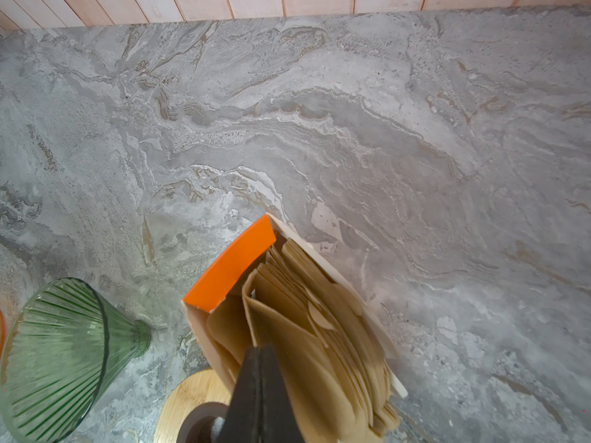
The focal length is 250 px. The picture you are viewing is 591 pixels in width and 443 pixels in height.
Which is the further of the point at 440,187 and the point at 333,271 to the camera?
the point at 440,187

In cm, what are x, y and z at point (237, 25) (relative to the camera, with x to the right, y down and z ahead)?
(-7.5, -23.2, 30.1)

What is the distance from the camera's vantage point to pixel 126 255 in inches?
9.61

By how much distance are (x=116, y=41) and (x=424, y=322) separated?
0.51 meters

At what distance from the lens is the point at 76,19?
1.149ft

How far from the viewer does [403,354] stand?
0.19m

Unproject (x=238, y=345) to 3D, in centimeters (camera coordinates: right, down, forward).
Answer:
(-2.6, 5.1, 10.8)

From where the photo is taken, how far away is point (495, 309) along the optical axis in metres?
0.19

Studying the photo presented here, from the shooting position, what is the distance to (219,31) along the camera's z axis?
0.30 meters

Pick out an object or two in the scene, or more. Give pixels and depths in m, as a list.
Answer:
- orange coffee box (231, 264): 0.112 m

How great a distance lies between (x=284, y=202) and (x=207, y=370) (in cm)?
14.4

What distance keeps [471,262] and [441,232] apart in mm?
26

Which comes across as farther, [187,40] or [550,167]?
[187,40]

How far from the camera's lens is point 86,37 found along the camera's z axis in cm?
35.1

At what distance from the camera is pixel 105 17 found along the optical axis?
0.34 meters

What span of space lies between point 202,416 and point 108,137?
0.32 m

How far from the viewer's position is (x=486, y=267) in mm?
201

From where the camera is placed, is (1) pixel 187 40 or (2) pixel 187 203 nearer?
(2) pixel 187 203
